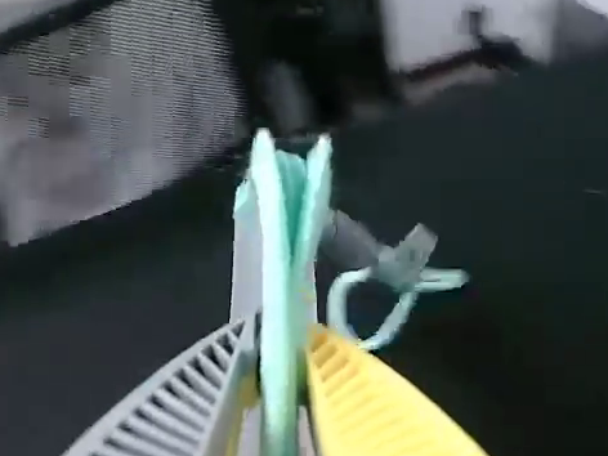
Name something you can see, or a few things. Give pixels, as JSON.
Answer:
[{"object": "thin mint-green pouch", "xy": [281, 227]}, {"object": "mesh panel", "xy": [98, 99]}]

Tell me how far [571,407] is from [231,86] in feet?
1.588

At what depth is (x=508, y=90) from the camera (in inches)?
16.62

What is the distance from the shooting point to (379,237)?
14.11 inches

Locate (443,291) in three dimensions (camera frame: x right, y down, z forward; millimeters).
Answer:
(76, 35, 320)

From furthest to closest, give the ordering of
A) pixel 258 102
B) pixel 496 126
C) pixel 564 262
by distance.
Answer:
pixel 258 102 → pixel 496 126 → pixel 564 262

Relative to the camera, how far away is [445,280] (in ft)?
1.067

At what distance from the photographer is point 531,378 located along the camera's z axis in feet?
0.899

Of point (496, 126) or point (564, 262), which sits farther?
point (496, 126)

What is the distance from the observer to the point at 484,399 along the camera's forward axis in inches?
10.73

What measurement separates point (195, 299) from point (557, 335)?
0.206m

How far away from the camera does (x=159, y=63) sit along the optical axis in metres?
0.604

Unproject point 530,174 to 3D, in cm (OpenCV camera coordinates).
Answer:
(13.9, -3.3, 36.1)

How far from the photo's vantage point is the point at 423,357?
29.6 cm

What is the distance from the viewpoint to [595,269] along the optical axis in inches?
11.98

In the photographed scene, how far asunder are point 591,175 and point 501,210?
57mm

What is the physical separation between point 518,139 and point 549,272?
0.111 m
